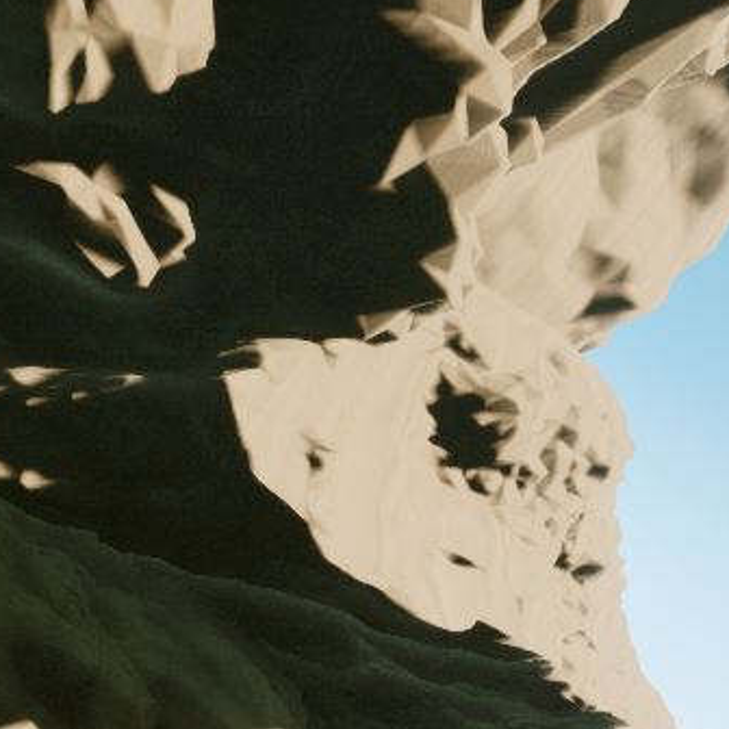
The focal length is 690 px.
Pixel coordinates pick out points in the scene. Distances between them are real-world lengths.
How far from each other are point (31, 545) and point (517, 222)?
58.4 ft

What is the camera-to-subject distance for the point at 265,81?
12.9 m

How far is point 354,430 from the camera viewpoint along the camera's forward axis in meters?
14.3

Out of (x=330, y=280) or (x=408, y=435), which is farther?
(x=408, y=435)

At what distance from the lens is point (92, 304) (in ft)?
50.8

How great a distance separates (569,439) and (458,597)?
738cm

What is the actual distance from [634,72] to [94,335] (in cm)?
1488

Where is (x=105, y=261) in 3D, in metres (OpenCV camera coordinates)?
(-4.93, -1.96, 12.78)

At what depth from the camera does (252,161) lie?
14047mm

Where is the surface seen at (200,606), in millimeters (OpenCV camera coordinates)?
(-4914, 7149, 20494)

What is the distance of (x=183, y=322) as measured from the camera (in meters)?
16.7

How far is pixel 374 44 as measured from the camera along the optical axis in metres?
12.8

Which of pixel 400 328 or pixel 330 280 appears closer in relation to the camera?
pixel 330 280

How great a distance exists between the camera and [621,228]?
27.7 meters

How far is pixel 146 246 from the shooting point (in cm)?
1296

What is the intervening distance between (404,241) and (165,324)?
242 inches

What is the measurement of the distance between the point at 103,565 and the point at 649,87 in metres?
19.9

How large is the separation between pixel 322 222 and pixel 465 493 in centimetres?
731

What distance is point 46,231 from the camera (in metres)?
12.5

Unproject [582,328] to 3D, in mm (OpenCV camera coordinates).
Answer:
(9350, -1595, 30771)

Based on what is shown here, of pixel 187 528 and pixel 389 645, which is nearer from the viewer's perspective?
pixel 187 528

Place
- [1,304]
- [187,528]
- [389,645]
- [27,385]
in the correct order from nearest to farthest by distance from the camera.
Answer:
[187,528] < [27,385] < [1,304] < [389,645]

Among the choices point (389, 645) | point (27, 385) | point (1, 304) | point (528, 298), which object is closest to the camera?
point (27, 385)
